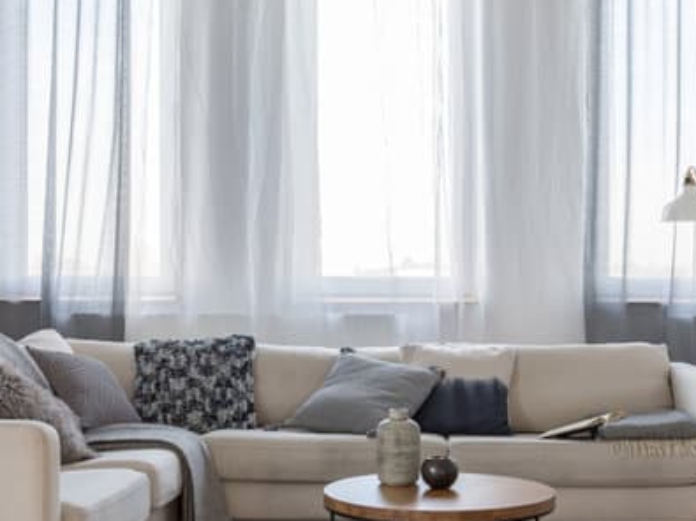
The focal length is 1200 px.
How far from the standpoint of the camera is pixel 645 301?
551 centimetres

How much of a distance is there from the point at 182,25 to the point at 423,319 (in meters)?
1.75

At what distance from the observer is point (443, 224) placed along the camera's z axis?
5549 millimetres

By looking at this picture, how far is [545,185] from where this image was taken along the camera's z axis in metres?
5.52

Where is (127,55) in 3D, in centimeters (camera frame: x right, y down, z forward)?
(-101, -94, 563)

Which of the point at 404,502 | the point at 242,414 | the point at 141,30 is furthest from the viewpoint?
the point at 141,30

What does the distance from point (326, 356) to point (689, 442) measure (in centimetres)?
155

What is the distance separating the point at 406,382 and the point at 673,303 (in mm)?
1550

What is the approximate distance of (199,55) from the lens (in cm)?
562

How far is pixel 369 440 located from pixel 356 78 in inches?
77.6

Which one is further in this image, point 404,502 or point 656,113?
point 656,113

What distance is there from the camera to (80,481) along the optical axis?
3.41m

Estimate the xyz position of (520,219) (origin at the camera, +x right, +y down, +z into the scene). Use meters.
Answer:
(0.80, -0.19, 5.53)

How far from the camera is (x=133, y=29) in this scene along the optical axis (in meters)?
5.66

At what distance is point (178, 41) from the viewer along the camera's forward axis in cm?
562

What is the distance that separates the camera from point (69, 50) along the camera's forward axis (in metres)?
5.65

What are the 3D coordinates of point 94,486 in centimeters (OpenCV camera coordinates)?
(-70, 63, 333)

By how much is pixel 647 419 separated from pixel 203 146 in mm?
2420

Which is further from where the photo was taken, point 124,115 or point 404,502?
point 124,115

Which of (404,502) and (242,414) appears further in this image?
(242,414)

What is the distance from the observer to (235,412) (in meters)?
4.79

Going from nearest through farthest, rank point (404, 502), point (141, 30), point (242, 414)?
point (404, 502), point (242, 414), point (141, 30)

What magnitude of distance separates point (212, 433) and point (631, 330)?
2113mm
